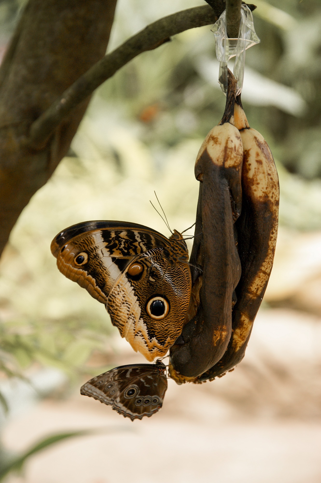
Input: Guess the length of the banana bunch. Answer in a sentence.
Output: It measures roughly 17.2 centimetres.
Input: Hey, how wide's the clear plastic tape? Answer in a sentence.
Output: It's about 2.5 centimetres across.
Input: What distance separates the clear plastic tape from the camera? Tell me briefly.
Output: 34.4 centimetres, roughly.
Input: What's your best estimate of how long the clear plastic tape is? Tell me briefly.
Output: Estimated 5.1 centimetres.
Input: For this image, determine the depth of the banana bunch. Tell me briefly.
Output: Around 35.2 centimetres.
